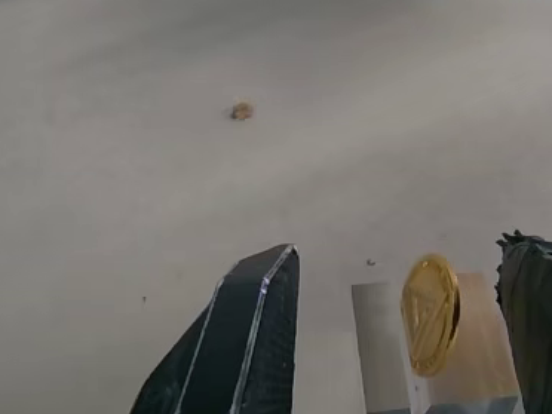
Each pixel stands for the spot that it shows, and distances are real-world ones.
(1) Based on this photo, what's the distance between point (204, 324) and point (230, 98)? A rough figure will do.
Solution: 166 mm
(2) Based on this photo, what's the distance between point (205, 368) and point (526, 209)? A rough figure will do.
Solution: 134 mm
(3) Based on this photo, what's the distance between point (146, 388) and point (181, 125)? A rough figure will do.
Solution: 161 mm
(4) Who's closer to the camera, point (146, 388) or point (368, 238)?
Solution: Point (146, 388)
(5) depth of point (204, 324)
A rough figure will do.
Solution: 74 mm
